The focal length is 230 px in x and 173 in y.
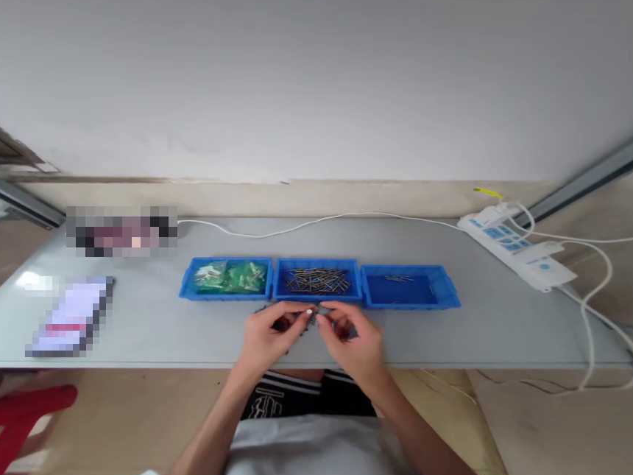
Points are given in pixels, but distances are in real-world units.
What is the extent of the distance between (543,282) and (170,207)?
0.780 metres

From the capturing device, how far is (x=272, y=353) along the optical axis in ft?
0.973

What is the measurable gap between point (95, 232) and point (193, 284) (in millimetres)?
228

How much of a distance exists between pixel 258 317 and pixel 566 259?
2.474 ft

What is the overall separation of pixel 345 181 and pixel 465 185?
0.820 feet

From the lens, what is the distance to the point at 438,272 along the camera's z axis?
42.1 cm

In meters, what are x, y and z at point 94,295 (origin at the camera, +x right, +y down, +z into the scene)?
(-0.403, 0.140, 0.388)

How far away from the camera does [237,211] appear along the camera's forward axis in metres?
0.528

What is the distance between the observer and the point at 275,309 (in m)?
0.311

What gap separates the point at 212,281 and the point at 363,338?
0.262 m

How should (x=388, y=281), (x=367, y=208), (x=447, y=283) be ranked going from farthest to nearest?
(x=367, y=208) > (x=388, y=281) > (x=447, y=283)

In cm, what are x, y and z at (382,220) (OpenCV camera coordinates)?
(15.3, -5.0, 55.5)

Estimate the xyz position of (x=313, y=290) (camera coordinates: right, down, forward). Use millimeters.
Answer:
(-6, 129, 415)

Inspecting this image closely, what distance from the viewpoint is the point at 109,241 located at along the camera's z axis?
41.5 cm

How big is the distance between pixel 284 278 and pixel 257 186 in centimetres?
24.9

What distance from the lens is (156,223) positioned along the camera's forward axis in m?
0.471

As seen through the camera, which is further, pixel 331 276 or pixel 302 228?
pixel 302 228

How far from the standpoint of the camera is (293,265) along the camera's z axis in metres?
0.444

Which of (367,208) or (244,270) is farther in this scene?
(367,208)

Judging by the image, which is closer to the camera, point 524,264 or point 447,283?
point 447,283

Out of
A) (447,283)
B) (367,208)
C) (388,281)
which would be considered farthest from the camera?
(367,208)

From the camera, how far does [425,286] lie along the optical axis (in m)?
0.445

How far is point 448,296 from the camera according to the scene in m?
0.392
